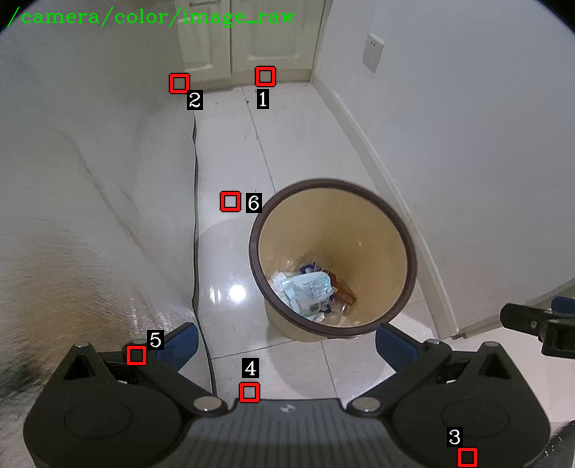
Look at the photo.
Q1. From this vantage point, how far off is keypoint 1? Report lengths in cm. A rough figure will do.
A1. 91

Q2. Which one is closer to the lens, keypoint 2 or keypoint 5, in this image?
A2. keypoint 5

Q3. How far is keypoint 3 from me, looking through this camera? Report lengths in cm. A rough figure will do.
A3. 3

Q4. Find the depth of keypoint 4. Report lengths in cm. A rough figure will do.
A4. 51

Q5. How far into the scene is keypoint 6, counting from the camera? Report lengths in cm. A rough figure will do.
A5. 69

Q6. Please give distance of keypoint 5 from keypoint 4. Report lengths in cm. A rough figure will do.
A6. 49

